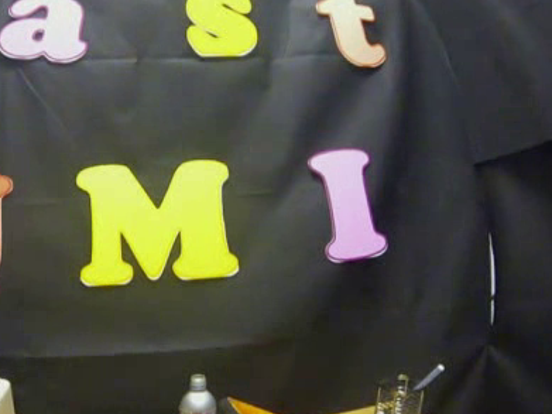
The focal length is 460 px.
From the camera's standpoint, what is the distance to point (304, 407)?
3.217ft

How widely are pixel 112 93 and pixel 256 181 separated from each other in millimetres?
410

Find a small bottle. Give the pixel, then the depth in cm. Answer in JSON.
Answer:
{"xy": [196, 406], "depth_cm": 62.4}

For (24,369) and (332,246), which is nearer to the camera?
(24,369)

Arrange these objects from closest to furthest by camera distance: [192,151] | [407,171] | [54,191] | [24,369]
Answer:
[24,369], [54,191], [192,151], [407,171]

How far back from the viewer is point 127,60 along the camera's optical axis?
1.003 m

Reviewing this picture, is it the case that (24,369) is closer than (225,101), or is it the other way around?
(24,369)

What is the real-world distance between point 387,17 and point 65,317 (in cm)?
129.6

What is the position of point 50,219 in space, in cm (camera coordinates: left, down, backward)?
(47.4, 3.0, -86.7)

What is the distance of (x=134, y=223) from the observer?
93.9cm

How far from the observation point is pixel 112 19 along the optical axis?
1003mm

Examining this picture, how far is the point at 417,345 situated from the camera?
1086 mm

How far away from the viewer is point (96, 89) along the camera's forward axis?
961mm

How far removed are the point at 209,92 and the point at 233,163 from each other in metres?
0.207

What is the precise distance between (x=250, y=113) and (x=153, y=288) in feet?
1.733

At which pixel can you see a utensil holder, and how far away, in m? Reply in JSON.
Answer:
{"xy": [394, 399], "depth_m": 0.811}

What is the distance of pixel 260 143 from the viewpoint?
1.077 m

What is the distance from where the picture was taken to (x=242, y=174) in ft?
3.446

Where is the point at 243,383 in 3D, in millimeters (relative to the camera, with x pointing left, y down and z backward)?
(48, 439, -934)
